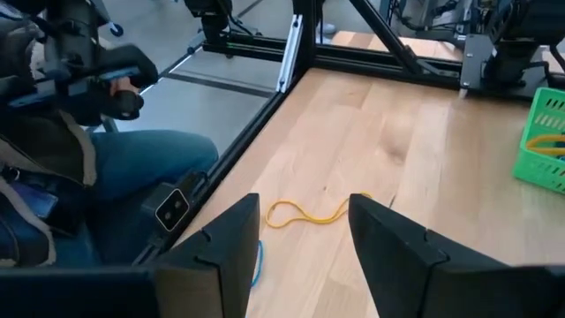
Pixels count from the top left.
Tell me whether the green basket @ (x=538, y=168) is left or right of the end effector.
Right
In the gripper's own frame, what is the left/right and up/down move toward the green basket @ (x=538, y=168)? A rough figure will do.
30 centimetres right, 8 centimetres down
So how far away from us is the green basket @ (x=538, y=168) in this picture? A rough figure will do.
35 centimetres
